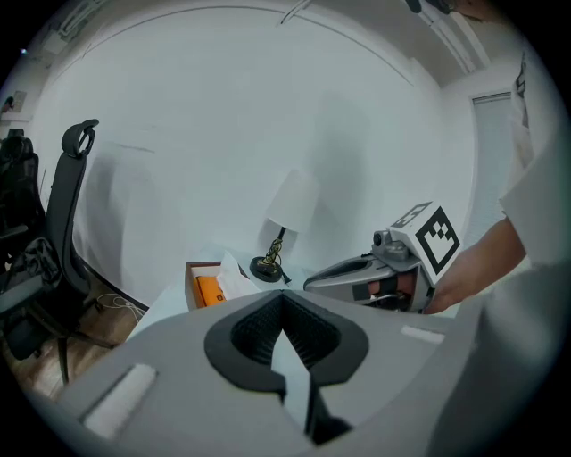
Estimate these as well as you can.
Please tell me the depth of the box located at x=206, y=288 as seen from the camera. 0.225 m
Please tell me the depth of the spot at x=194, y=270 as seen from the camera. 0.255 m
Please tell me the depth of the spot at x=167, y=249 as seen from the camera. 0.528 m
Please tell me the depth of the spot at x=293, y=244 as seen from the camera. 0.600 m
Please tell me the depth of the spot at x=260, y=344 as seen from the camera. 0.071 m
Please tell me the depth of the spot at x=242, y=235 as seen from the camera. 0.561 m
